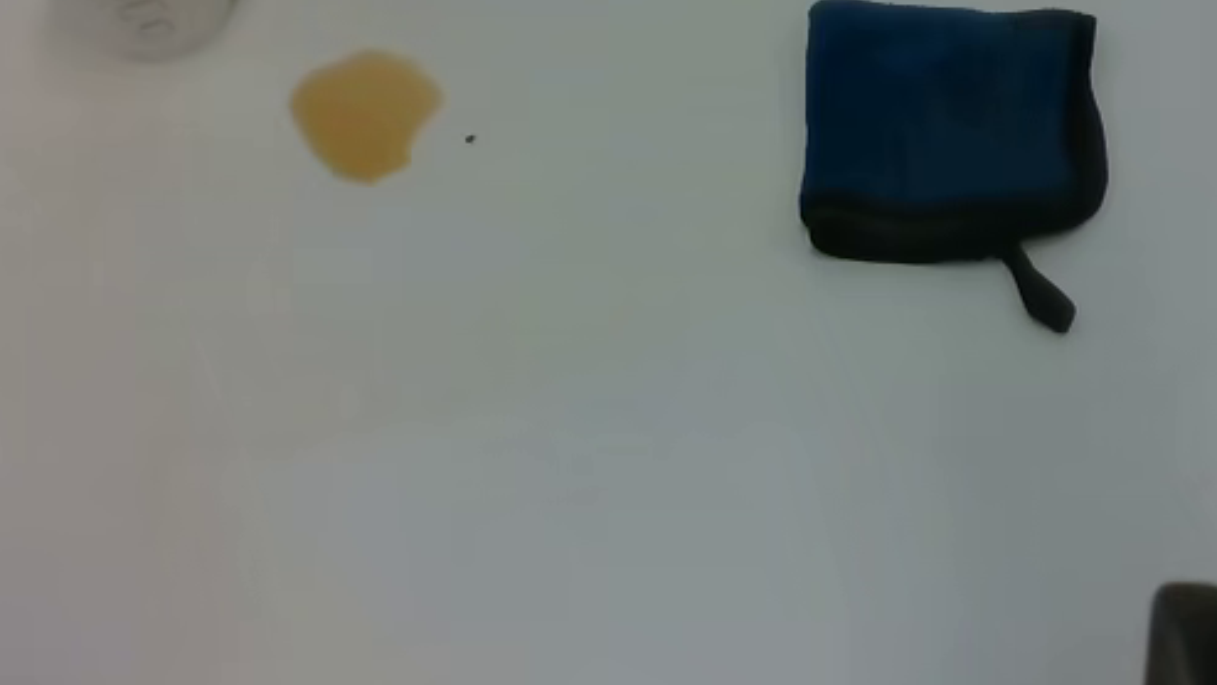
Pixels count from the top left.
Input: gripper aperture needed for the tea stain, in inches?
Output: 2.3 inches
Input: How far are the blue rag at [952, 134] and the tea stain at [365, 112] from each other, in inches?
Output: 9.4 inches
